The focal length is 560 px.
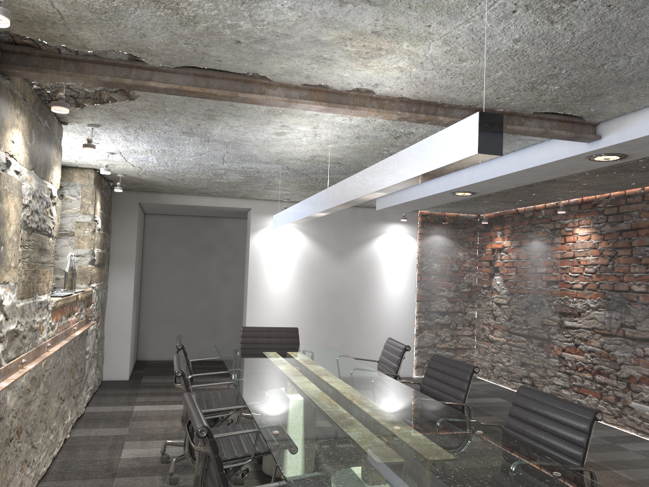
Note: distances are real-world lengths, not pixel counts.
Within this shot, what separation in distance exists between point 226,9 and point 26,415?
2320mm

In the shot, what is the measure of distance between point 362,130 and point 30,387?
7.56 ft

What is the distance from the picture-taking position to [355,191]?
2.47m

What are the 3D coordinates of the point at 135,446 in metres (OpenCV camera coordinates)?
(-1.36, 1.46, 4.04)

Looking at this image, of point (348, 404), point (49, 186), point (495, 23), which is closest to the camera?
point (495, 23)

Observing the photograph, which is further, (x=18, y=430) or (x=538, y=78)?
(x=18, y=430)

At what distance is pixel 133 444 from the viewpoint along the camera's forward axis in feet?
13.4

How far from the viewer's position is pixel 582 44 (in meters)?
2.01

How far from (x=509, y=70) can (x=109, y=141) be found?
276 cm

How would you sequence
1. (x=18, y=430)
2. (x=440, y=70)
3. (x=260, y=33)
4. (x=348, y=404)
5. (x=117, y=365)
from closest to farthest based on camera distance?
(x=260, y=33), (x=440, y=70), (x=348, y=404), (x=18, y=430), (x=117, y=365)

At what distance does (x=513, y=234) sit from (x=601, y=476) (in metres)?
2.21

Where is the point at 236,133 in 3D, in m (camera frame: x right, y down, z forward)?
(-0.56, -0.69, 3.54)

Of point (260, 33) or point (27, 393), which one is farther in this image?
point (27, 393)

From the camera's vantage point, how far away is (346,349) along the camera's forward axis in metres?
7.01

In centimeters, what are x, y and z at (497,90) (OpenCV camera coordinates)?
(78, -69, 254)

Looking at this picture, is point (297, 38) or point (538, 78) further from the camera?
point (538, 78)

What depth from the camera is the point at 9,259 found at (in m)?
2.49

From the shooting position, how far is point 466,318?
601 centimetres

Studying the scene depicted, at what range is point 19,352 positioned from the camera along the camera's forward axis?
8.94ft

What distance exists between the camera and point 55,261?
4924 mm

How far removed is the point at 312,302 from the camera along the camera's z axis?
22.7 ft

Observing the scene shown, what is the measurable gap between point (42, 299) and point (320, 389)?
1637 millimetres

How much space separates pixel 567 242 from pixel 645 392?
129cm
